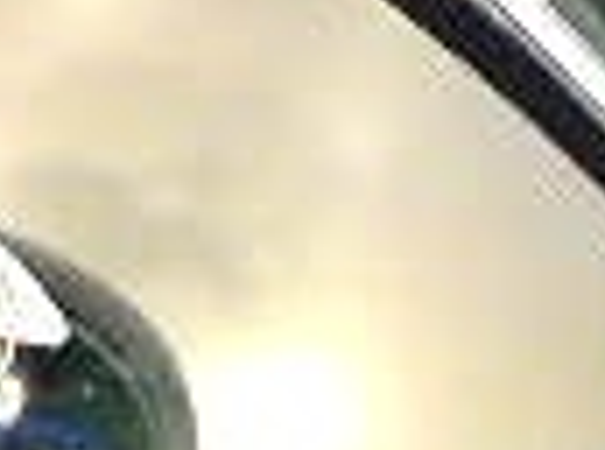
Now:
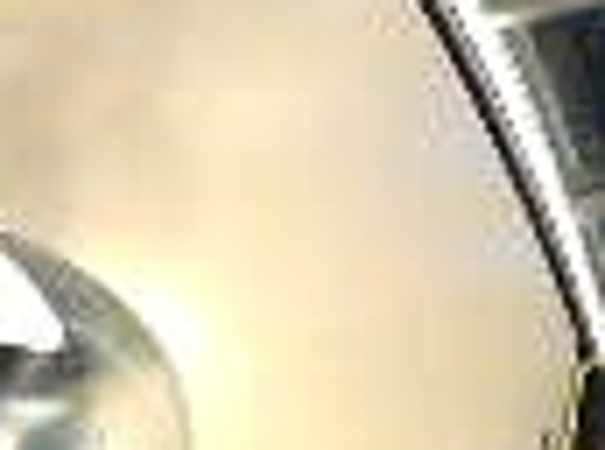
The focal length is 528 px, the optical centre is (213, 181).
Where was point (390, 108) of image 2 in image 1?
[386, 117]
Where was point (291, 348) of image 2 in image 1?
[313, 374]
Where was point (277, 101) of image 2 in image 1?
[248, 143]
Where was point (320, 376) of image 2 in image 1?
[355, 398]
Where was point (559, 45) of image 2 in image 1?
out of view
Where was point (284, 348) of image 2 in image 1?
[304, 375]
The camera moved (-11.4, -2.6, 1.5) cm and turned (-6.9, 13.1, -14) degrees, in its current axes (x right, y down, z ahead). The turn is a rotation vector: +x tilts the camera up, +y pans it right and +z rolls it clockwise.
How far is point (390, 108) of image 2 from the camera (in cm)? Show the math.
Same point in image 1: (386, 117)
Lens distortion: small
Corrected for the turn = (386, 117) rotated by (6.9, -13.1, 14) degrees = (280, 85)
Disparity in x = 280 - 390 = -110 px
Pixels from centre = 280 - 213 = 67 px
Depth = (focal length × move right - pixels from centre × move ahead) / disparity = (528 × (-11.4) - 67 × 1.5) / (-110) = (-6019.2 - 100.5) / (-110) = -6119.7 / (-110) = 55.6 cm
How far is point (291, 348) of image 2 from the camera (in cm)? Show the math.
Same point in image 1: (313, 374)
Lens distortion: too large to triangulate
Depth by eye ≈ 42.4 cm
